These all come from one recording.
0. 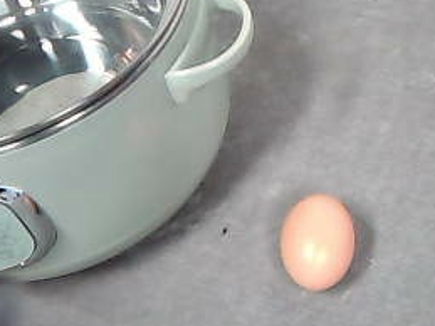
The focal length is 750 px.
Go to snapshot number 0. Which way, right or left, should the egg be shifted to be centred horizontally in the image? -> left
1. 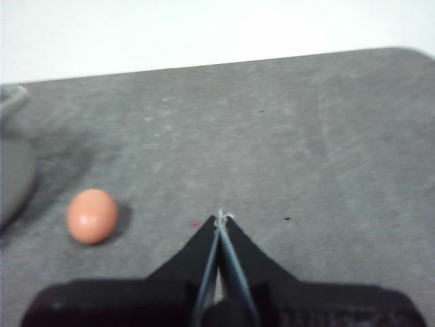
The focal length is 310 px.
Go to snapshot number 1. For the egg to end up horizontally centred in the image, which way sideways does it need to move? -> right
